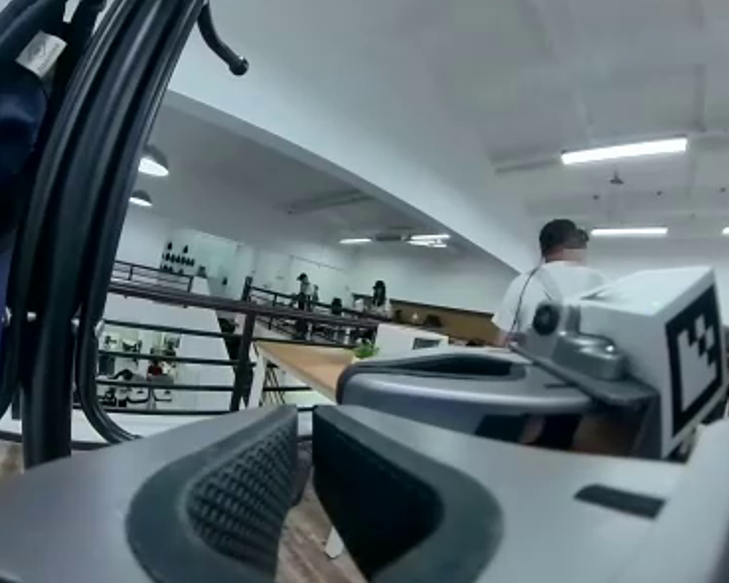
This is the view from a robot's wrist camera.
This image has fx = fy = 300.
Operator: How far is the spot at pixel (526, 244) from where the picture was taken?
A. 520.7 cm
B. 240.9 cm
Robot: A
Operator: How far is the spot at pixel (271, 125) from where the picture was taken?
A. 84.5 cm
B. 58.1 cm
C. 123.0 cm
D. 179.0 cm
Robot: D
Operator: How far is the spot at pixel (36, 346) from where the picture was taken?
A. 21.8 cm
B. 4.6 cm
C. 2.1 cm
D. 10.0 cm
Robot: D
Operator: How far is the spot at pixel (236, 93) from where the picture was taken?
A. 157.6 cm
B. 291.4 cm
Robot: A
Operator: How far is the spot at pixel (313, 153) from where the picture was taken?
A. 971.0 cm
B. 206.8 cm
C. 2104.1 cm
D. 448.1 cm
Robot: B
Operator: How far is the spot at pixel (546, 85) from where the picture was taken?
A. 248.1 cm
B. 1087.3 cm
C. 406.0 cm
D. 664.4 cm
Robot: A
